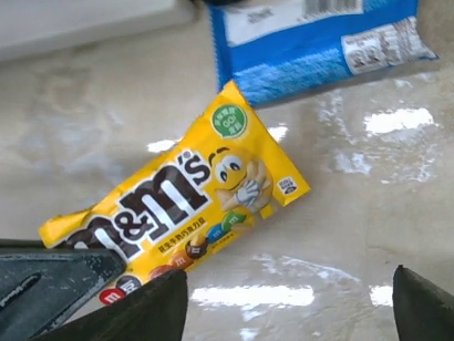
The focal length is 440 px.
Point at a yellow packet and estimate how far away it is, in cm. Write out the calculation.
Position in the image: (203, 193)
Edge pixels: (143, 168), (207, 256)
Apparent span = √((207 − 143)² + (256 − 168)²) = 109 px
Physical span ≈ 5.2 cm
Distance from the camera = focal length × physical span ÷ apparent span = 440 × 5.2 ÷ 109 = 21.0 cm
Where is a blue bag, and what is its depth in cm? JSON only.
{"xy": [348, 29], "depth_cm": 21.4}
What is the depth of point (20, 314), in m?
0.192
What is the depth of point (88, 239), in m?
0.200
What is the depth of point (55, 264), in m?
0.194
